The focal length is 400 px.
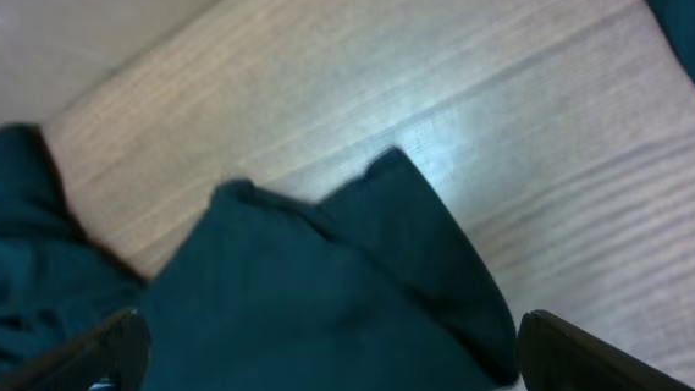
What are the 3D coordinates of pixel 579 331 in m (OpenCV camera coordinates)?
(0.046, 0.027, 0.080)

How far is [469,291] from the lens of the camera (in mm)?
276

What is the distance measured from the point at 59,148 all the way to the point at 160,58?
13.9 cm

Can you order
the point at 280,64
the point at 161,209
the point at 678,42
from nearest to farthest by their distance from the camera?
1. the point at 678,42
2. the point at 280,64
3. the point at 161,209

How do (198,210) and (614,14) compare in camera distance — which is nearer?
(614,14)

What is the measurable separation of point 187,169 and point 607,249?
0.319 metres

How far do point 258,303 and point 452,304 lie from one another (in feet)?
0.484

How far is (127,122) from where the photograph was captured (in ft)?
1.150

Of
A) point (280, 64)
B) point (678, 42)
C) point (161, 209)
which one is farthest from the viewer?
point (161, 209)

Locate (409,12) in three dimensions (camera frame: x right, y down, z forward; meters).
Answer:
(0.046, -0.135, 0.291)

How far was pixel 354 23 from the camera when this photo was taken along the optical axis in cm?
30.1

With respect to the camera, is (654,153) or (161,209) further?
(161,209)

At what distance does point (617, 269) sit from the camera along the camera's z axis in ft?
0.846

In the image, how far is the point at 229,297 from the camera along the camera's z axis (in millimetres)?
318

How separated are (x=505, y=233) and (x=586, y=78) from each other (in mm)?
115

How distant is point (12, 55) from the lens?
281mm

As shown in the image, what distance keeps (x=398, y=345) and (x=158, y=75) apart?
302 mm

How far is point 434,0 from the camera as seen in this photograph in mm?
287

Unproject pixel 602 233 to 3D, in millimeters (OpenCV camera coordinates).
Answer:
(164, 25, 260)

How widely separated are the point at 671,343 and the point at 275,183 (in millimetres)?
282

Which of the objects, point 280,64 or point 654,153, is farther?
point 280,64

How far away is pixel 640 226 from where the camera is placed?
10.05 inches

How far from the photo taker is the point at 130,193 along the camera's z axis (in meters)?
0.349
